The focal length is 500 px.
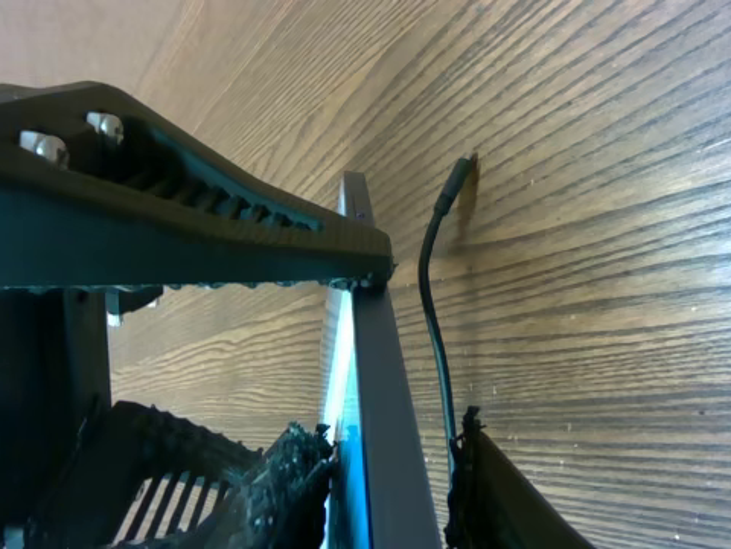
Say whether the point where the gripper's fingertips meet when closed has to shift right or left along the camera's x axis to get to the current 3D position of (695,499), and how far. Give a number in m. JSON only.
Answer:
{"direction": "right", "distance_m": 0.097}

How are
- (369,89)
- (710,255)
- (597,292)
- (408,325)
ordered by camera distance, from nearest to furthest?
(710,255), (597,292), (408,325), (369,89)

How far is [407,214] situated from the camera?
253 mm

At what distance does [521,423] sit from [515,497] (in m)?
0.143

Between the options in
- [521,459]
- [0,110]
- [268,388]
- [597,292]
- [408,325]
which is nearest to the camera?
[0,110]

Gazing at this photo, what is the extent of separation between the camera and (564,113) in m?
0.185

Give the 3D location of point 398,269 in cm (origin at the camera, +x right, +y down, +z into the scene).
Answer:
(1.7, -0.3, 25.8)

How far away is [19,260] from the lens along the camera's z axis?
0.072 metres

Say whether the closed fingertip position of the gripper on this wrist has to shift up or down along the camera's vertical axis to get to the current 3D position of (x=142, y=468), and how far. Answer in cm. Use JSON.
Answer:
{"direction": "down", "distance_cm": 2.2}

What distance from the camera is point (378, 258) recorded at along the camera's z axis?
0.318 feet

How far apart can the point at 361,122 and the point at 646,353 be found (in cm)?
19.6

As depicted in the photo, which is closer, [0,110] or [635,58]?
[0,110]

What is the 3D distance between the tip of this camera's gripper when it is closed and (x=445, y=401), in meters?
0.132

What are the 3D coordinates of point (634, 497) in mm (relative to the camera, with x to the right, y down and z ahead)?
(91, 76, 161)

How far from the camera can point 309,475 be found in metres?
0.076

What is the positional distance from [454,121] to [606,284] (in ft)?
0.347

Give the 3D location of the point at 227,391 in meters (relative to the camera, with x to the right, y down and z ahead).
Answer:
(-0.115, 0.098, 0.424)

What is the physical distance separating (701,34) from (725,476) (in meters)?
0.136

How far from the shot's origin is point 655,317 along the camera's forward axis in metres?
0.157

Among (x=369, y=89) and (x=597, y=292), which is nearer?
(x=597, y=292)

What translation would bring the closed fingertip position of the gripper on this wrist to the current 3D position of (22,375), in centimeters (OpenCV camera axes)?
(-8.5, -1.1, 2.4)

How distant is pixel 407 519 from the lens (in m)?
0.065

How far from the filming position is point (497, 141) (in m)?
0.210

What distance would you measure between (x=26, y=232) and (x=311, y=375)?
262mm

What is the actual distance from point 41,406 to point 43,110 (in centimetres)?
7.8

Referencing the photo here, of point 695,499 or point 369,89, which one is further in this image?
point 369,89

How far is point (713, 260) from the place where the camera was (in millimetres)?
145
